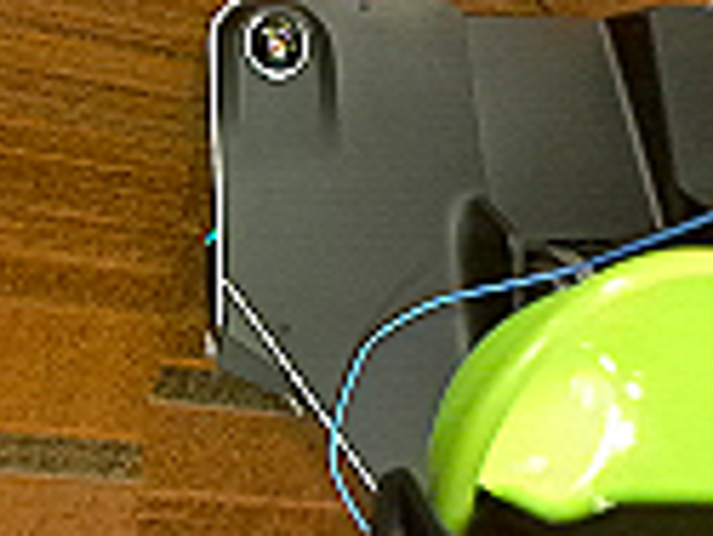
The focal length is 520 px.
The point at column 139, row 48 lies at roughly 68.8 centimetres from the camera.
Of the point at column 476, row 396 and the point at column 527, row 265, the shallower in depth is the point at column 476, row 396.
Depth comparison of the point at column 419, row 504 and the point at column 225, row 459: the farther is the point at column 225, row 459.
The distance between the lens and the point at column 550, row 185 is 51.2 centimetres.
